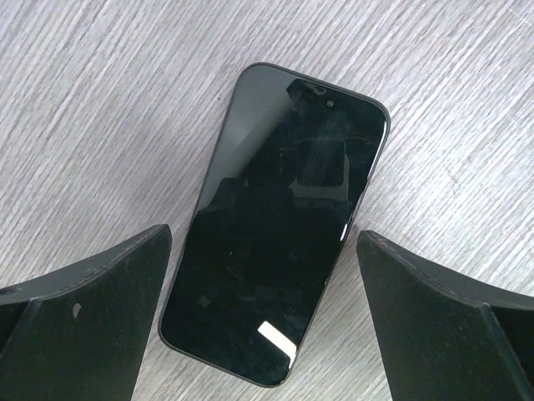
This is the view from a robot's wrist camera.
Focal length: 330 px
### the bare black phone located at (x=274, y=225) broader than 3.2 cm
yes

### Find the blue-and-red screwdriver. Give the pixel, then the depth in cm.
not in frame

